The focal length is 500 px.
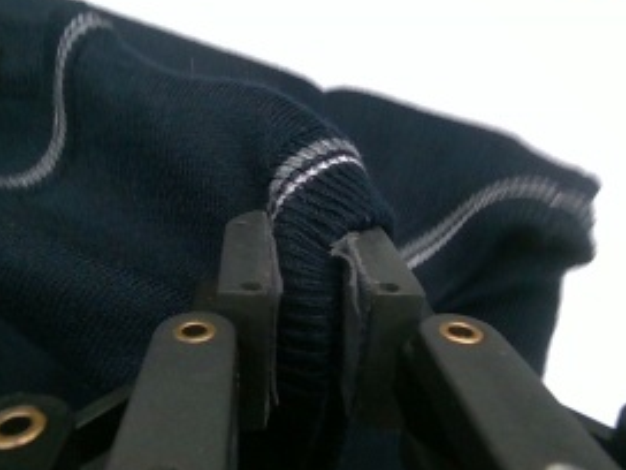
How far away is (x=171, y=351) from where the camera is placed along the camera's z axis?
2.60 inches

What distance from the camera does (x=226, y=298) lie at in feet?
0.254

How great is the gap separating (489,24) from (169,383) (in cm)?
32.2

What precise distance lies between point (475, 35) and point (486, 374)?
28.6cm

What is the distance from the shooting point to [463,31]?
1.011 feet

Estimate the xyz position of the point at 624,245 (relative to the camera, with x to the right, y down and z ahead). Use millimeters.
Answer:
(122, 4, 211)

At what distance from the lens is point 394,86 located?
0.261m

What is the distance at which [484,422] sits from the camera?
0.057m

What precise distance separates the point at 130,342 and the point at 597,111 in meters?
0.255

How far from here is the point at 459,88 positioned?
0.266 meters

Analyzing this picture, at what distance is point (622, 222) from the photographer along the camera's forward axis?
0.716 feet

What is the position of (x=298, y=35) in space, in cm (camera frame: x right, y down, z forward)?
(-0.9, -11.2, 28.3)

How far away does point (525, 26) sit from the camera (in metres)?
0.323

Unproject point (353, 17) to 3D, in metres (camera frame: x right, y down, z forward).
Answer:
(0.023, -0.130, 0.304)

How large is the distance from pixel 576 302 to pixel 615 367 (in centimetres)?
2.5

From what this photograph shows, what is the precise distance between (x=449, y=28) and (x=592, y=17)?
0.107 meters

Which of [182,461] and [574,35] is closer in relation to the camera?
[182,461]

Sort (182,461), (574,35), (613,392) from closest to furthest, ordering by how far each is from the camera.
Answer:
(182,461)
(613,392)
(574,35)

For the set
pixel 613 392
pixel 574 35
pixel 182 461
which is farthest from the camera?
pixel 574 35

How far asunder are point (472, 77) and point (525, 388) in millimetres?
242

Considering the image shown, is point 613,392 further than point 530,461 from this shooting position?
Yes

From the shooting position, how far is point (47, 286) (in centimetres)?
12.6

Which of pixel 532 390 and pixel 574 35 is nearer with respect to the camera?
pixel 532 390
